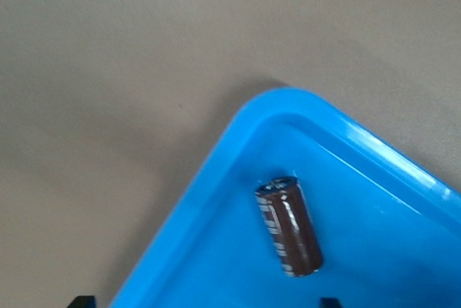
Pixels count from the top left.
[INFO] required jaw opening for the brown cylindrical capacitor: 3cm.
[INFO] max dimension of the brown cylindrical capacitor: 7cm.
[INFO] depth reading for the brown cylindrical capacitor: 24cm.
